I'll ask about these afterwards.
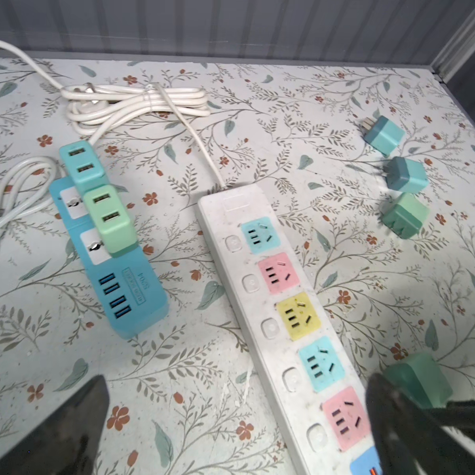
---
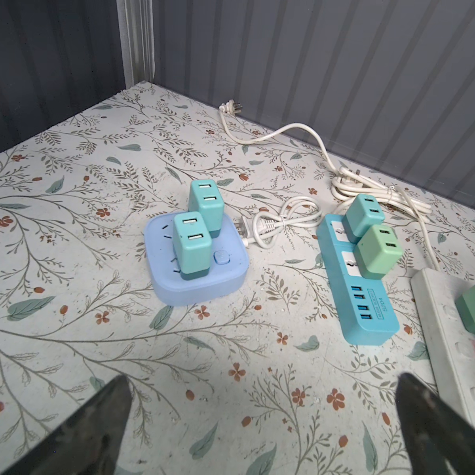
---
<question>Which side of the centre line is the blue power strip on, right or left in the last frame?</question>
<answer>Right</answer>
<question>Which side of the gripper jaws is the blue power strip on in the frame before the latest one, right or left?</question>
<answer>Left</answer>
